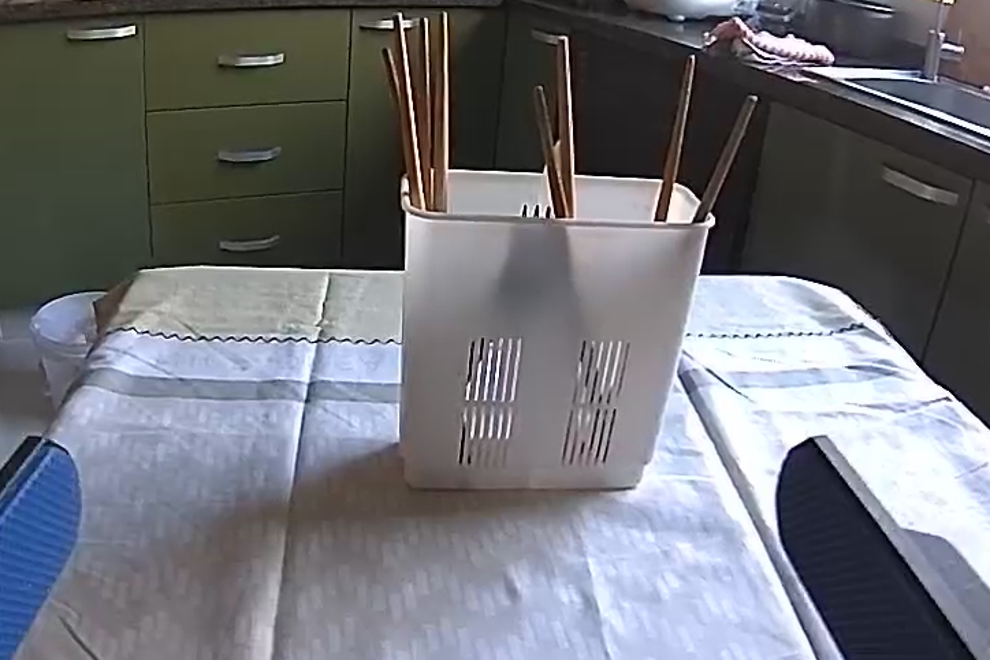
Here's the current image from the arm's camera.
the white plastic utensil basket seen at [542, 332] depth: 389 millimetres
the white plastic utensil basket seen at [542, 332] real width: 135 millimetres
